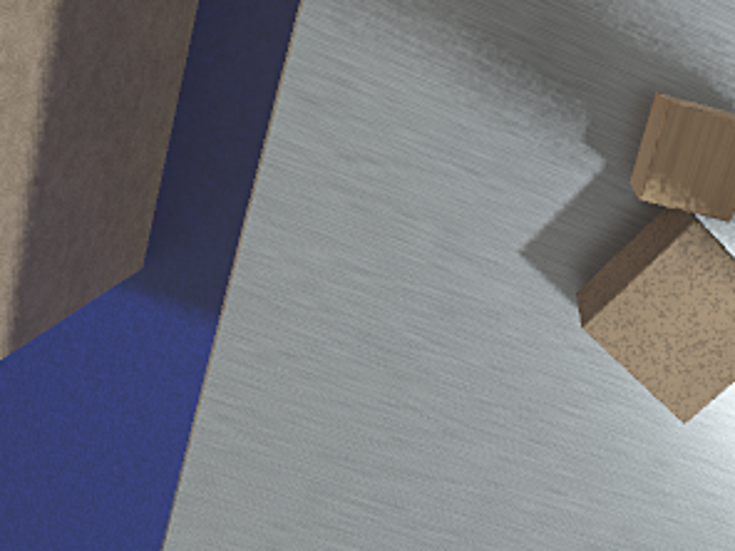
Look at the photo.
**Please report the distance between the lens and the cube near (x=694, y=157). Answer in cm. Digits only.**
36.6

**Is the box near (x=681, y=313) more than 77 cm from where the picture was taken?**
No

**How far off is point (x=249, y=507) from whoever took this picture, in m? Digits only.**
0.515

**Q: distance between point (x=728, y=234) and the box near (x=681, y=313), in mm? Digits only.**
68

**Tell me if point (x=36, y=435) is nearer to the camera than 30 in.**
No

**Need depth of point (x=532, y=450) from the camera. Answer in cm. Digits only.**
47.1

